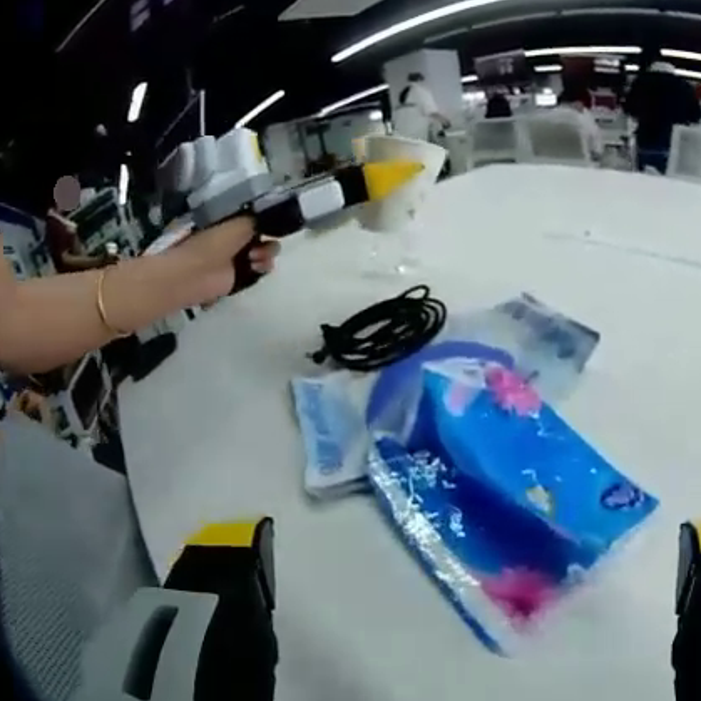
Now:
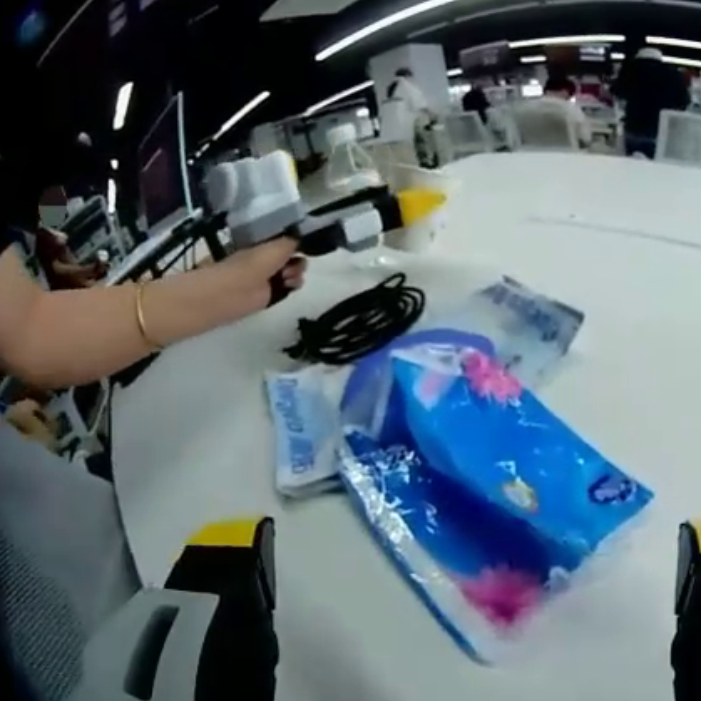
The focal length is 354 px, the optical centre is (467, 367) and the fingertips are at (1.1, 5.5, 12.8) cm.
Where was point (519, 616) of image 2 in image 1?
[536, 612]
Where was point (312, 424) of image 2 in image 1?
[336, 427]
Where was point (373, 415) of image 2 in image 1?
[404, 422]
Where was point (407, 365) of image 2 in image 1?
[436, 377]
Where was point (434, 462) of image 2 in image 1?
[463, 468]
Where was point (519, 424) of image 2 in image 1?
[538, 435]
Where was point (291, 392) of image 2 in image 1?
[317, 396]
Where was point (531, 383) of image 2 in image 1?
[549, 398]
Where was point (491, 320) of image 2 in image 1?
[510, 335]
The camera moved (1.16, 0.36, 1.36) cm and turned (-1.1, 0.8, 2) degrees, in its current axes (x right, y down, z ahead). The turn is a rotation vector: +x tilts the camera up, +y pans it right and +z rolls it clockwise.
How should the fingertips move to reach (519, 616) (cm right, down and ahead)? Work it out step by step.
In image 1: (536, 612)
Lens distortion: too large to triangulate
Estimated depth ≈ 11.7 cm
Right of the camera ≈ 2.1 cm
Down from the camera ≈ 10.2 cm
From the fingertips = (right, down, depth) - fingertips = (2.1, 10.2, 11.7) - (1.1, 5.5, 12.8) = (1.0, 4.7, -1.1) cm
Between the fingers? no
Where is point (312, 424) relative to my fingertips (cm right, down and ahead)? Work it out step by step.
In image 1: (336, 427)
Lens distortion: too large to triangulate
Estimated depth ≈ 21.3 cm
Right of the camera ≈ -10.1 cm
Down from the camera ≈ 3.7 cm
From the fingertips = (right, down, depth) - fingertips = (-10.1, 3.7, 21.3) - (1.1, 5.5, 12.8) = (-11.2, -1.8, 8.5) cm
Between the fingers? no
